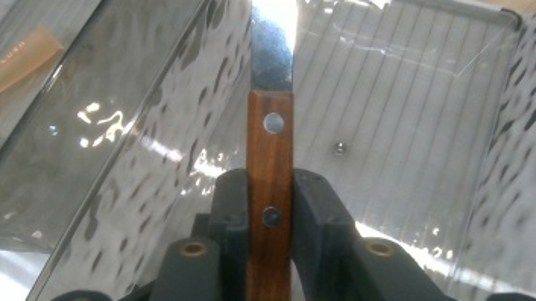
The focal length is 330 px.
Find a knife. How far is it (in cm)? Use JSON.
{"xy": [274, 9], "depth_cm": 8.6}
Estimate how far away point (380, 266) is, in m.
0.060
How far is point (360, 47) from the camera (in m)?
0.211
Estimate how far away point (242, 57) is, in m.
0.202
